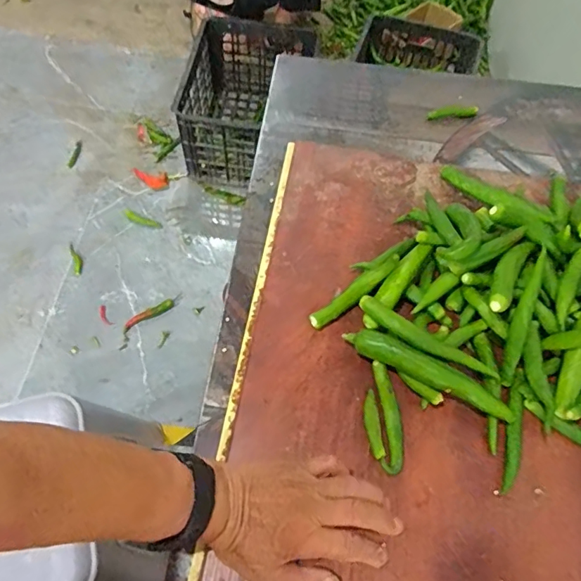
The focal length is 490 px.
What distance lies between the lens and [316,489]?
1.277 feet

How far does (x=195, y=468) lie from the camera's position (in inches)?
14.45

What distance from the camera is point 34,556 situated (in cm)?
65.1

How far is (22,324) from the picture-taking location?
4.367ft

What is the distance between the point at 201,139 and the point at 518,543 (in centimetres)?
136.6

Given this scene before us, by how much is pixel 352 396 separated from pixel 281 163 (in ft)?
1.050

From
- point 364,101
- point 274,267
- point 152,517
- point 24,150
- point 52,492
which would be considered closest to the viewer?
point 52,492

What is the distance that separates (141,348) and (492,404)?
42.37 inches

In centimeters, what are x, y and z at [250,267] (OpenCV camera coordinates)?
(-4.6, -2.6, 55.0)

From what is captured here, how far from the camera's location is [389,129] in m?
0.673

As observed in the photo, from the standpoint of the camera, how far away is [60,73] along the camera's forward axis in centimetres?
181.0

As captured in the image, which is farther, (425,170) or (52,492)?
(425,170)

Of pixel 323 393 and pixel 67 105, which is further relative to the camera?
pixel 67 105

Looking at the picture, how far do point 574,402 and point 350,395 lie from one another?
7.84 inches

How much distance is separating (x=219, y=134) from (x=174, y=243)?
0.363 m

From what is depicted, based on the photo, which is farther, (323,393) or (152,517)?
(323,393)

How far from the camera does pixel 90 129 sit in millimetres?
1715

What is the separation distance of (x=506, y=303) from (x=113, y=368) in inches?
43.42

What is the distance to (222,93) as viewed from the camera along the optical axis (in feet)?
6.083

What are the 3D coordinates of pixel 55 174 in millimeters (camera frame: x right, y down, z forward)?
(-761, -376, 1586)

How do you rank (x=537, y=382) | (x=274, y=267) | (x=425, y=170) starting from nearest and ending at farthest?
1. (x=537, y=382)
2. (x=274, y=267)
3. (x=425, y=170)

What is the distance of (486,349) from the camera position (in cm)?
48.4

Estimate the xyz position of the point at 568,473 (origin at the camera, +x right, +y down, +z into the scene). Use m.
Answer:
(0.255, 0.168, 0.449)
